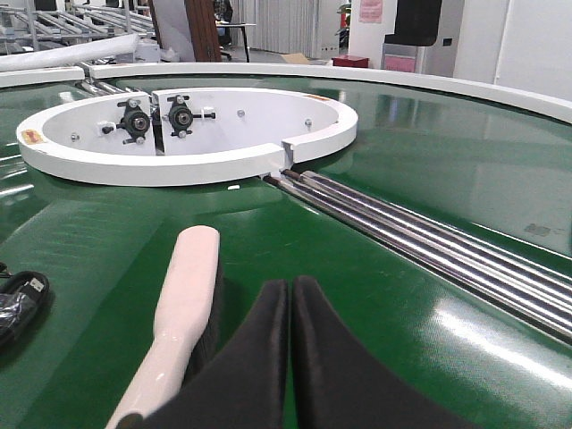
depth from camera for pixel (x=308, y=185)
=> about 25.8 inches
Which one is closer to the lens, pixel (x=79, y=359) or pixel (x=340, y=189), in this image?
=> pixel (x=79, y=359)
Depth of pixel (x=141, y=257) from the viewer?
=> about 18.2 inches
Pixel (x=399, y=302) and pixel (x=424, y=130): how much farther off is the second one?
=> about 21.7 inches
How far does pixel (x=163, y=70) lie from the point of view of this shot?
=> about 62.4 inches
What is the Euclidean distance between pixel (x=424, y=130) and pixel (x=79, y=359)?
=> about 31.9 inches
